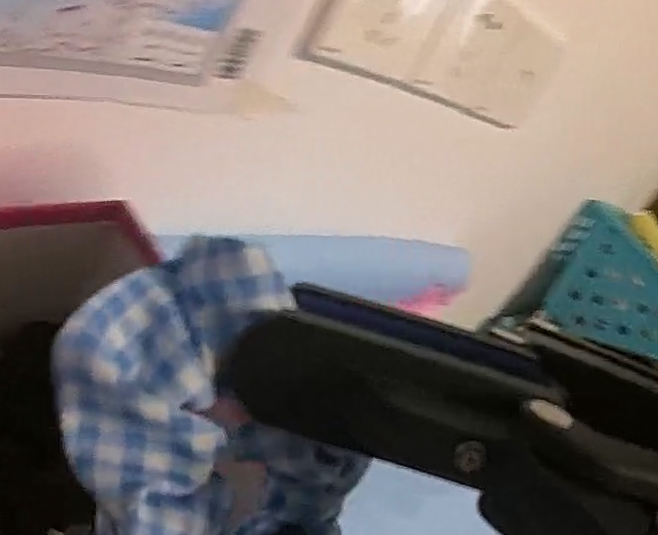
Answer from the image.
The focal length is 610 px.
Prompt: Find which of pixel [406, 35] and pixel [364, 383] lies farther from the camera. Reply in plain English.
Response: Ranking pixel [406, 35] and pixel [364, 383] by depth, the farther comes out as pixel [406, 35].

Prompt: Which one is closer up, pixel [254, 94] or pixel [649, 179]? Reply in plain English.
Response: Between pixel [254, 94] and pixel [649, 179], the lens is nearest to pixel [254, 94].

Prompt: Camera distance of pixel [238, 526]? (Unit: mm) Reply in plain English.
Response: Pixel [238, 526] is at a depth of 106 millimeters.

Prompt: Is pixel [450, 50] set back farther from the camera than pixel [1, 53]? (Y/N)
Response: Y

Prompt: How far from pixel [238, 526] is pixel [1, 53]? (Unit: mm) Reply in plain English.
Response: The segment joining pixel [1, 53] and pixel [238, 526] has a length of 192 millimeters.

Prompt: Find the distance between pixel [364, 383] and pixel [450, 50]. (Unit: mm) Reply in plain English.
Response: The segment joining pixel [364, 383] and pixel [450, 50] has a length of 321 millimeters.

